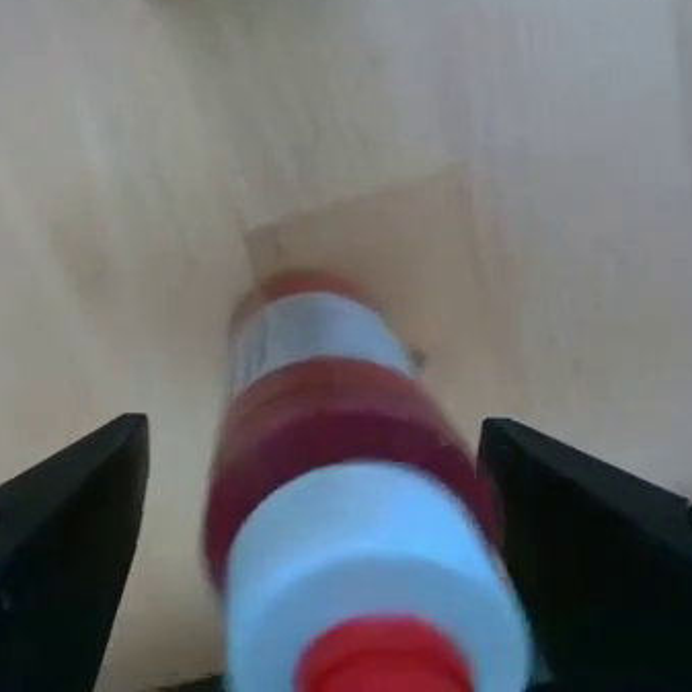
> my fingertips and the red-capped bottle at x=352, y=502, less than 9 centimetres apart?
Yes
